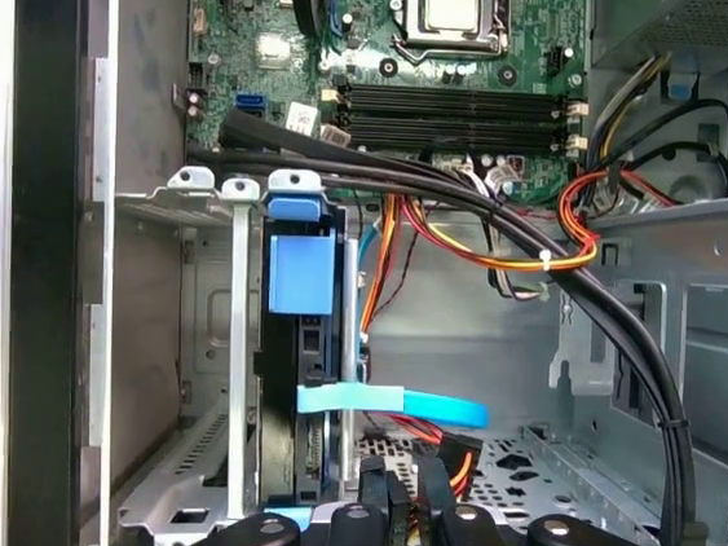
<question>quick q: the drive cage located at x=237, y=347 farther from cam than the surface at x=517, y=431? True or false?</question>
<answer>False</answer>
<question>Depth to the surface at x=444, y=311, please. Answer in a sentence.</question>
<answer>From the lens, the surface at x=444, y=311 is about 33.4 cm away.</answer>
<question>Does the surface at x=700, y=210 fall at a range of less than 30 cm from the camera? True or false?</question>
<answer>True</answer>
<question>Judge whether the surface at x=669, y=272 lies more than 50 cm away from the camera. True or false?</question>
<answer>False</answer>
